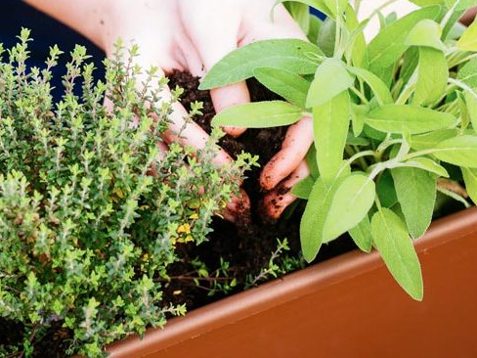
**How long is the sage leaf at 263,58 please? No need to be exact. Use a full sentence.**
Based on the photo, the length of the sage leaf at 263,58 is estimated at 6 centimeters.

